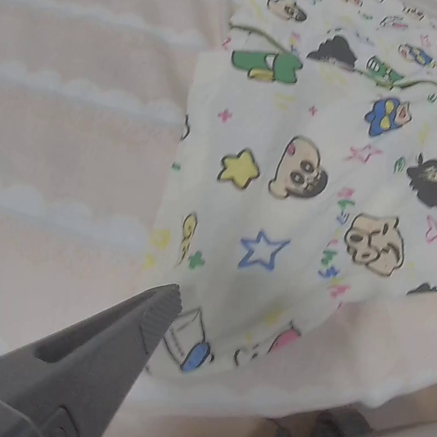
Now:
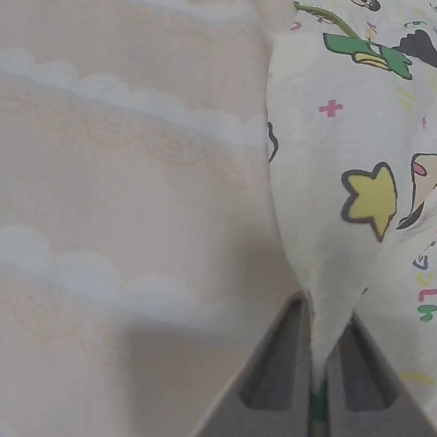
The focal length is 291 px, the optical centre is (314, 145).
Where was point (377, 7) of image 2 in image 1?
[303, 18]
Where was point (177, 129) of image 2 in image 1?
[135, 116]
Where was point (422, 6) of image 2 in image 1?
[350, 14]
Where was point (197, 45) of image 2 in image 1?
[151, 56]
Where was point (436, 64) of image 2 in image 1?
[350, 63]
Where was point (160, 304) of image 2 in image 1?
[121, 234]
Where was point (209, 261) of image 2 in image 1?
[156, 205]
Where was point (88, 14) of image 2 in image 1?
[67, 33]
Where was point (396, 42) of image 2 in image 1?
[315, 47]
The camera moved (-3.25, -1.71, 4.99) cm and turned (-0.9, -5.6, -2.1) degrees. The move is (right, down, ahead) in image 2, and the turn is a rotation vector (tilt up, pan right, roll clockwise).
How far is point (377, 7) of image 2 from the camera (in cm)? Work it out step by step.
Same point in image 1: (303, 18)
Lens distortion: too large to triangulate
Depth ≈ 23.0 cm
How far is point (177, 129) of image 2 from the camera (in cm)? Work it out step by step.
Same point in image 1: (135, 116)
Lens distortion: too large to triangulate
Depth ≈ 12.4 cm
